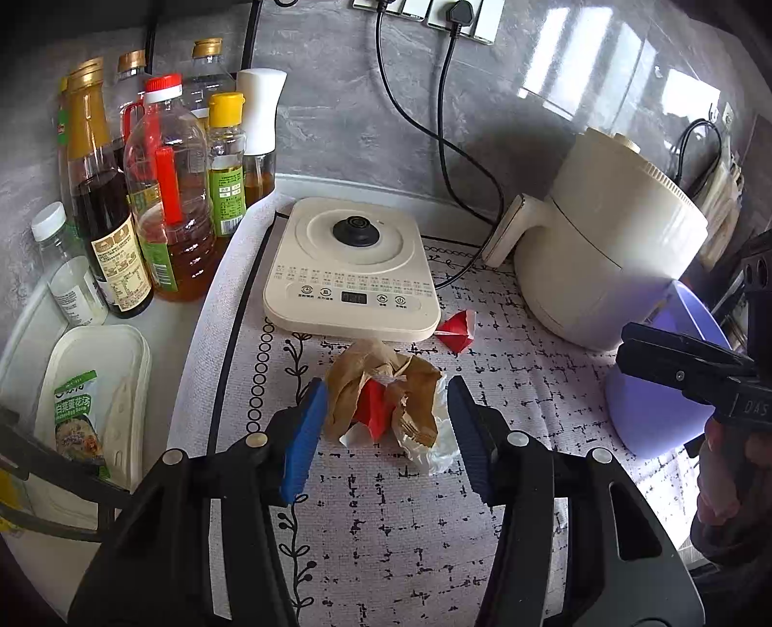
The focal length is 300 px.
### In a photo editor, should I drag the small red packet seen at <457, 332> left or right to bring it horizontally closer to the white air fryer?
Right

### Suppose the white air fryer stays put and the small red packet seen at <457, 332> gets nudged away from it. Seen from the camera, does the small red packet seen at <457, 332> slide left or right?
Left

